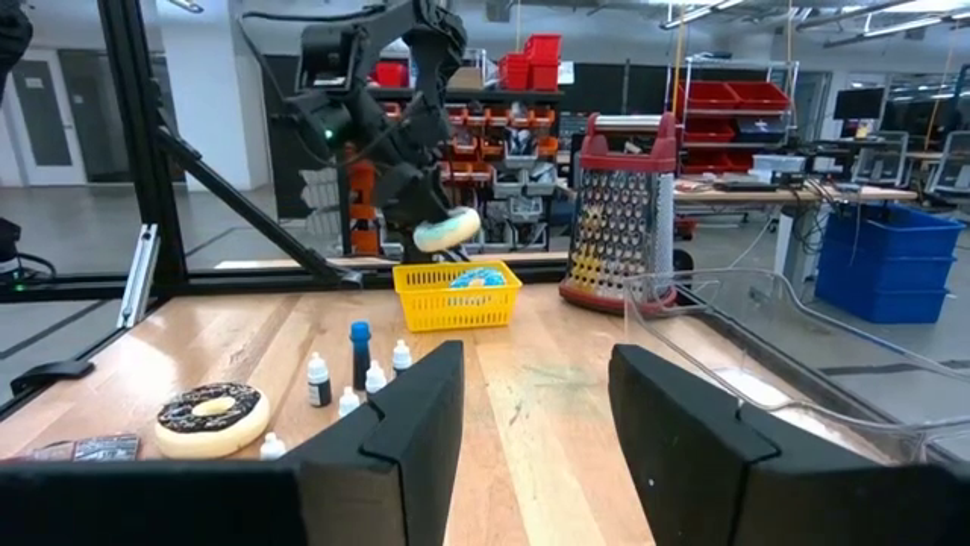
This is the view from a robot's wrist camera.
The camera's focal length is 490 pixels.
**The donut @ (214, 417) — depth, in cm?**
37.4 cm

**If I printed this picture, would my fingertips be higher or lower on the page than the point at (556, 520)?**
higher

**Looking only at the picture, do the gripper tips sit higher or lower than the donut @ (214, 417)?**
higher

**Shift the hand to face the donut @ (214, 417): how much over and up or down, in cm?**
left 21.8 cm, then down 17.9 cm

